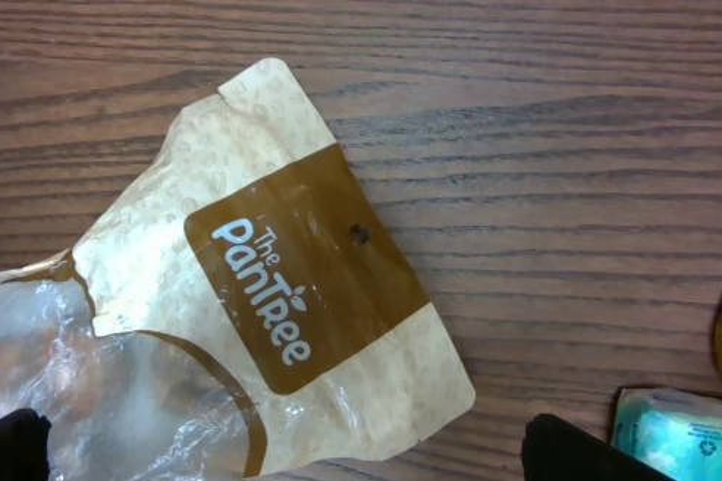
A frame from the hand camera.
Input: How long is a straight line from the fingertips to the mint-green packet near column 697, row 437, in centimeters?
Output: 14.7 cm.
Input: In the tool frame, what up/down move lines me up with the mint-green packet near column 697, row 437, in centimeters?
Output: 4.6 cm down.
